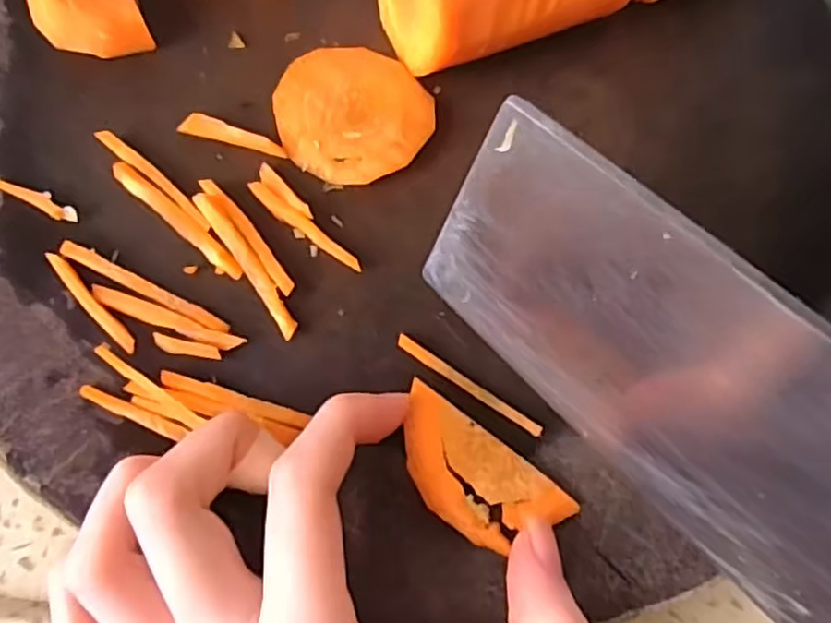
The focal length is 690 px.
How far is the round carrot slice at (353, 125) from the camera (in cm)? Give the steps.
Edge pixels: (274, 116), (436, 116)
True span ≈ 5.1 cm
Span in pixels = 436 - 274 = 162 px
Distance from the camera = focal length × true span / span in pixels = 690 × 5.1 / 162 = 21.7 cm
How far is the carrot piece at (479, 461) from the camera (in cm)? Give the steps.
Edge pixels: (411, 384), (577, 513)
True span ≈ 5.2 cm
Span in pixels = √((577 - 411)² + (513 - 384)²) = 210 px
Distance from the camera = focal length × true span / span in pixels = 690 × 5.2 / 210 = 17.1 cm
